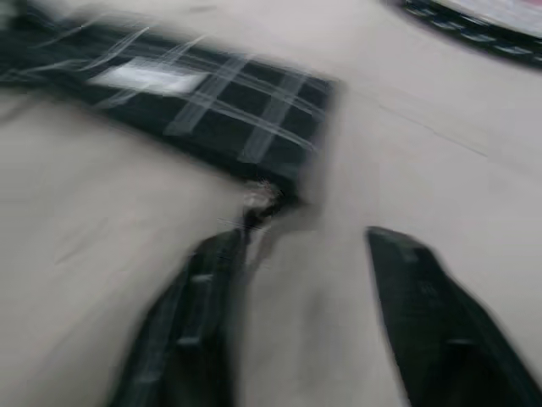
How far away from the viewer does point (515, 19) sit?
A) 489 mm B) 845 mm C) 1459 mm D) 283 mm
D

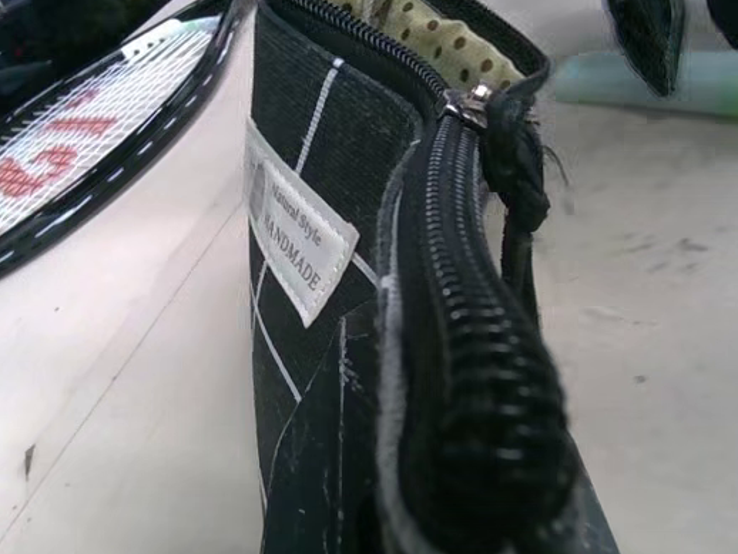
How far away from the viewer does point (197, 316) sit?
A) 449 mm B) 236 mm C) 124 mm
B

